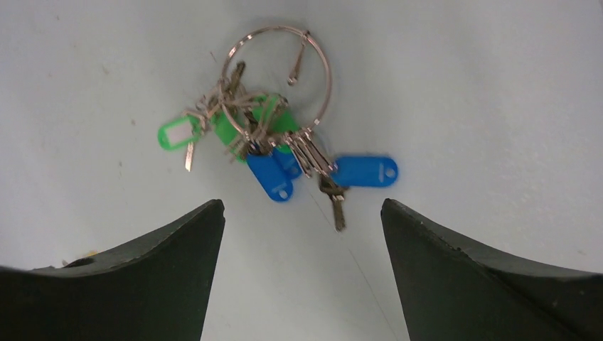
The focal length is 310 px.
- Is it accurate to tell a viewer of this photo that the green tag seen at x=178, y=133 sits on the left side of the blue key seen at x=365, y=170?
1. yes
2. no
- 1.
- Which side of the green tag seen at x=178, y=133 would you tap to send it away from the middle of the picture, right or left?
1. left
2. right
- 2.
